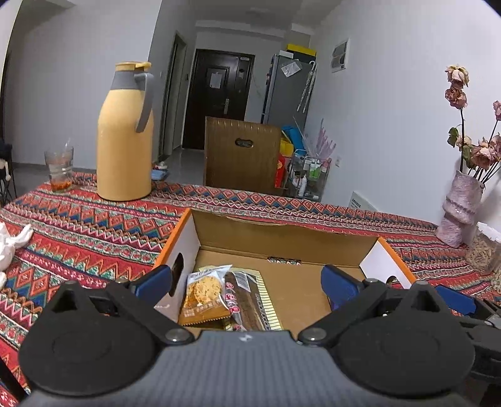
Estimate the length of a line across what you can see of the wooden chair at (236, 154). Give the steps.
True size: about 37.3 cm
Opposite edges: (204, 151), (278, 160)
Apparent size = sqrt((278 - 204)^2 + (160 - 151)^2) = 75 px
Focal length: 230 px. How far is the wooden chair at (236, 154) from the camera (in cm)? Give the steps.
Depth = focal length * true size / apparent size = 230 * 37.3 / 75 = 114.4 cm
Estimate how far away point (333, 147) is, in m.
1.958
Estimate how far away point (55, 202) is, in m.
0.403
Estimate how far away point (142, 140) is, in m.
0.451
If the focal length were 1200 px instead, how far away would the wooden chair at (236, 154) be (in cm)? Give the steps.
Depth = focal length * true size / apparent size = 1200 * 37.3 / 75 = 596.8 cm
